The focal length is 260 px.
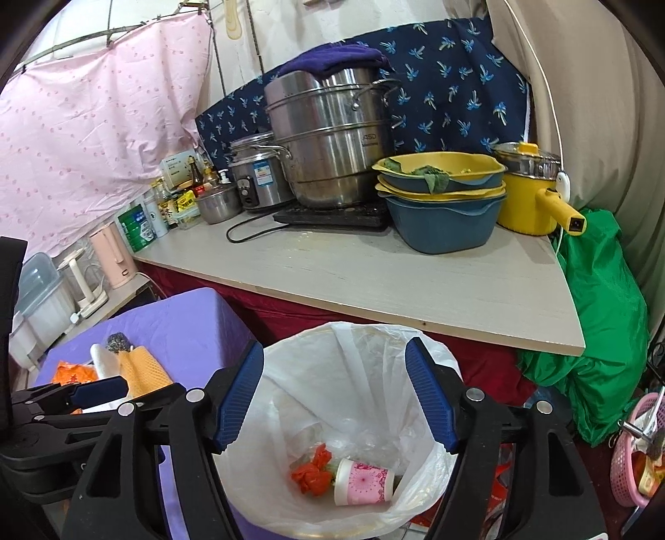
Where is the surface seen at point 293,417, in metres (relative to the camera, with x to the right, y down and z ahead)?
(-0.060, 0.201, 0.334)

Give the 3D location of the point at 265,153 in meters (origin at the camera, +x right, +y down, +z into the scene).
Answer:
(-0.206, -0.375, 0.686)

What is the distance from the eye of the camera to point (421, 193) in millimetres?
329

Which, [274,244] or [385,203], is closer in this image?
[385,203]

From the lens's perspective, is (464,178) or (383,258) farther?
(383,258)

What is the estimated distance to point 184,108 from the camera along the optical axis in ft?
3.012

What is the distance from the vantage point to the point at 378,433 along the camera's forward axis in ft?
1.200

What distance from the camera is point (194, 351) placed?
14.04 inches

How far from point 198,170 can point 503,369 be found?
135.6 centimetres

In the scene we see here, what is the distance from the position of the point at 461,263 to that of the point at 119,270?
107.9 cm

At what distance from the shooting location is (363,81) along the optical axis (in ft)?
1.273

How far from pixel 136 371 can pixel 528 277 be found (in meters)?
0.610

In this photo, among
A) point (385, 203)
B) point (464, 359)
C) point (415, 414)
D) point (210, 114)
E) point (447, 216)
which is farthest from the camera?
point (210, 114)

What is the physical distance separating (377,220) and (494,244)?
0.735 feet

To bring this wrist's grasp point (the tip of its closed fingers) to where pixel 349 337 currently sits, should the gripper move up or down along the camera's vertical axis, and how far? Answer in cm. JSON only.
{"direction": "down", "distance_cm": 3.3}

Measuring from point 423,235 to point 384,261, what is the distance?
75mm

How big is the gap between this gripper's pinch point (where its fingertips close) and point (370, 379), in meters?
0.223

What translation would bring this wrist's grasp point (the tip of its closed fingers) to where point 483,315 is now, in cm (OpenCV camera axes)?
(17.5, 0.6, 13.7)

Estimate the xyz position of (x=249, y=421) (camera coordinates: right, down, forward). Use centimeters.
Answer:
(-10.1, 16.9, 26.1)

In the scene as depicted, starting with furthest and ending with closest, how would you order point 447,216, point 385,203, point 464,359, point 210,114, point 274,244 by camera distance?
1. point 210,114
2. point 274,244
3. point 385,203
4. point 464,359
5. point 447,216

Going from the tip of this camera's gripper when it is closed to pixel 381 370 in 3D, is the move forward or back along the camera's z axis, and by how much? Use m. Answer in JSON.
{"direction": "forward", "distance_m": 0.174}

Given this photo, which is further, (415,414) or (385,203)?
(385,203)

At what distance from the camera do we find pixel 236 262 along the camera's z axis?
0.516 meters

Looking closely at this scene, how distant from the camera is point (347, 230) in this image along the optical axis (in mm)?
541

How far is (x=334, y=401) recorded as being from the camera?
361 millimetres

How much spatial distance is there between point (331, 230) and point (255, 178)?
34.1 centimetres

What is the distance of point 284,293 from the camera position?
15.37 inches
